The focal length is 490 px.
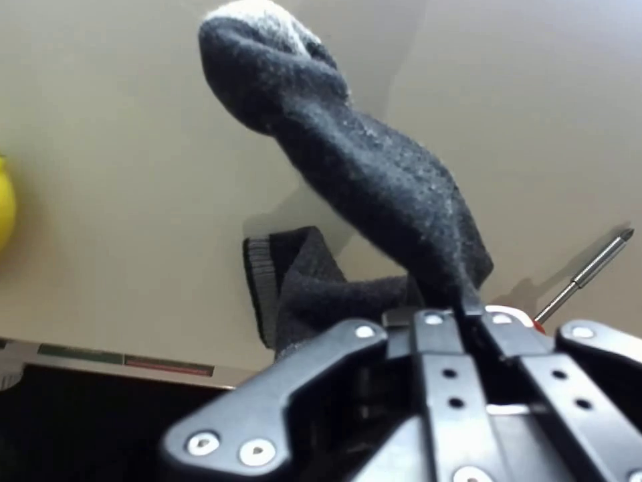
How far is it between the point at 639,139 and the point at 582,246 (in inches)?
3.36

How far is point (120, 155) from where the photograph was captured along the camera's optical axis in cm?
27.6

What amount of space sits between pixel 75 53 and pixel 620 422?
0.28 m

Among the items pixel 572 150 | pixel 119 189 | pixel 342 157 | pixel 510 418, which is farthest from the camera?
pixel 572 150

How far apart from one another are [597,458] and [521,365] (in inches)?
1.12

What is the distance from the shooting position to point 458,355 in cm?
10.3

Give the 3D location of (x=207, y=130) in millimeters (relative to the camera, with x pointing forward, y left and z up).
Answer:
(281, 63, 62)

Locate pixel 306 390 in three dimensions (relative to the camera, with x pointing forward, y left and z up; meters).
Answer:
(0.099, 0.003, -0.030)

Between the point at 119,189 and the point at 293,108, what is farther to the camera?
the point at 119,189

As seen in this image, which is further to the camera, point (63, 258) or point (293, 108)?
point (63, 258)

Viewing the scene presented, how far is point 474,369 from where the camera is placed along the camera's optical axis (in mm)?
97

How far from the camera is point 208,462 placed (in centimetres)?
8.2

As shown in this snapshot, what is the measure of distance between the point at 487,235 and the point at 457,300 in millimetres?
212

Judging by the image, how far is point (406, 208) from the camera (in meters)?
0.14

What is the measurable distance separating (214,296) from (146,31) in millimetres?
152

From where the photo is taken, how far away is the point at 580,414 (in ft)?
0.27

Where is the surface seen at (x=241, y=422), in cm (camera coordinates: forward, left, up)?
(9.1, 1.4, -3.3)

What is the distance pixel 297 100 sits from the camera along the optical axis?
13.5cm

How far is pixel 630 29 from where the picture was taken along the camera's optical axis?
1.030ft

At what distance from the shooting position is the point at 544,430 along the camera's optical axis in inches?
3.44

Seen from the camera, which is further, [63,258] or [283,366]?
[63,258]

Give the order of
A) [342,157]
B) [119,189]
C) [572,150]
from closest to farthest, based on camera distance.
1. [342,157]
2. [119,189]
3. [572,150]

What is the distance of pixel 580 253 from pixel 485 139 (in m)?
0.12
